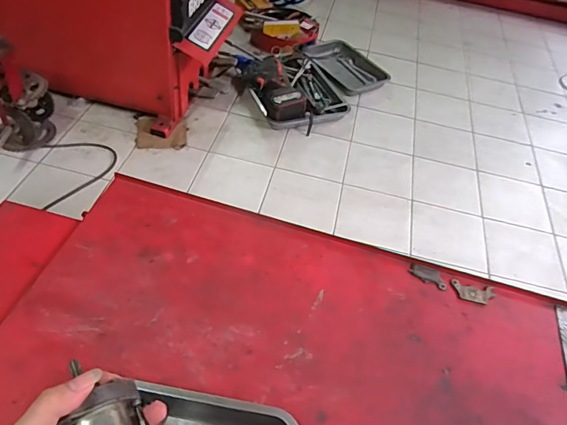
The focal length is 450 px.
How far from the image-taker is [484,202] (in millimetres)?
1260

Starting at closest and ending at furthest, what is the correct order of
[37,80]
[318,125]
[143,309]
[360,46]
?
[143,309]
[37,80]
[318,125]
[360,46]

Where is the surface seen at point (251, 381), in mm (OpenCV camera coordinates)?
(-49, 259, 684)

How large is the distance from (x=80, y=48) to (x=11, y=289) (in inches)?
32.15

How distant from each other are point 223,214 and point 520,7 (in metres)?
1.950

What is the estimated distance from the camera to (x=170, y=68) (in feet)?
3.852

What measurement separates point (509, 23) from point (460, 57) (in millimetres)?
512

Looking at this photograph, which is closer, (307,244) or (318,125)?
(307,244)

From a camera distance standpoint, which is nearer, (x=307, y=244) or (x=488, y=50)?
(x=307, y=244)

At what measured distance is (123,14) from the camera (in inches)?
48.32

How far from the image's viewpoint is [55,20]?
1.227m

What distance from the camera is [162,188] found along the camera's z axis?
92.8 centimetres

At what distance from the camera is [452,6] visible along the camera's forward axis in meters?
2.066

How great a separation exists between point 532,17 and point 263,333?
2.105 meters

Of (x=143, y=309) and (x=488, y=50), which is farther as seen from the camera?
(x=488, y=50)

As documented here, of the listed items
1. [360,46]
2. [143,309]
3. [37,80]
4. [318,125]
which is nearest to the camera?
[143,309]

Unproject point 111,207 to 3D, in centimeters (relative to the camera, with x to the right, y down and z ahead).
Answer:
(-33.4, -1.0, 86.5)

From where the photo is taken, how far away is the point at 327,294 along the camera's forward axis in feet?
2.631

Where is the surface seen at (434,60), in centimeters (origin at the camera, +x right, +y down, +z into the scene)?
(58.2, -58.6, 171.6)

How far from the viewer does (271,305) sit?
76.9cm

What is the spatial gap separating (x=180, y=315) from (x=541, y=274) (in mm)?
897

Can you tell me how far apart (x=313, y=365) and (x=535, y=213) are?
2.902 ft

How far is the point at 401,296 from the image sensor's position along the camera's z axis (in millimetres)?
817
